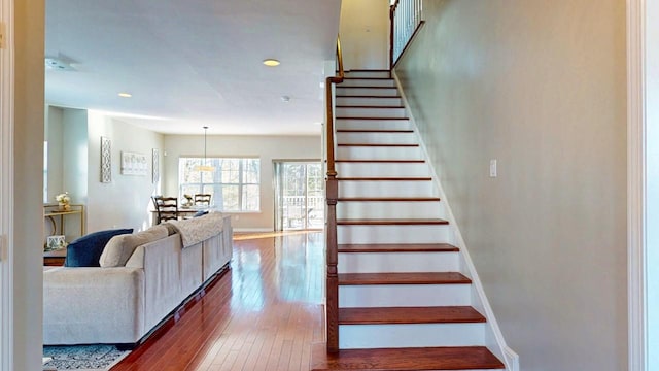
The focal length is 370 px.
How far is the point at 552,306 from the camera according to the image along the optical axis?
1.69 meters

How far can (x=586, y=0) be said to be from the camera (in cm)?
146

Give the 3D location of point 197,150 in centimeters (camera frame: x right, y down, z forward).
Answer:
(-346, -90, 979)

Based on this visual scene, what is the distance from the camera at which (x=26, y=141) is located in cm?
133

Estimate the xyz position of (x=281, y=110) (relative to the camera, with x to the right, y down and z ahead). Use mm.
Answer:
(-832, -1298, 6508)

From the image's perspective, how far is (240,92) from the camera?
517cm

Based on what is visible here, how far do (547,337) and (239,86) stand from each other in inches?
168

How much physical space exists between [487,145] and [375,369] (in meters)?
1.48

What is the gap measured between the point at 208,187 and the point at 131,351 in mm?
7302

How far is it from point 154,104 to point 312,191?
470 centimetres

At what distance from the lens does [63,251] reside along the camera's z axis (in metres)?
4.66

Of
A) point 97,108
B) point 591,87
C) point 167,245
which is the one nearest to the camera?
point 591,87

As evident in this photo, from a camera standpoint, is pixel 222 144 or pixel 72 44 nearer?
pixel 72 44

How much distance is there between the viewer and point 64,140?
6574 mm

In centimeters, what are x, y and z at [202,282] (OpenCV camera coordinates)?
(-148, 113, 435)

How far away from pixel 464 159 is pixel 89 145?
6.55m

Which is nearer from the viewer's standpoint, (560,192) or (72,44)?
(560,192)

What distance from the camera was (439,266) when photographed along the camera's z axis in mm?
2805

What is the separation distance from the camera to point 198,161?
9.85 meters

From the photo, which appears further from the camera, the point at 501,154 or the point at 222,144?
the point at 222,144

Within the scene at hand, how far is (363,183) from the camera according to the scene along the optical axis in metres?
3.52

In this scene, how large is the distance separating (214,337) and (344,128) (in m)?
2.65

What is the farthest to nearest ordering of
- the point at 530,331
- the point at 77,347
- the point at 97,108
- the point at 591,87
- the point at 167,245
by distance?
the point at 97,108
the point at 167,245
the point at 77,347
the point at 530,331
the point at 591,87
